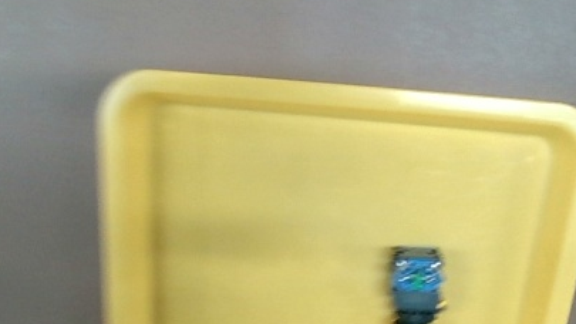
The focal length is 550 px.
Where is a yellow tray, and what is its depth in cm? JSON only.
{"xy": [260, 199], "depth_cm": 40.4}
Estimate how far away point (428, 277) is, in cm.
37.9
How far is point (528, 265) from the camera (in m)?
0.395
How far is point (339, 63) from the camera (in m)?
0.371
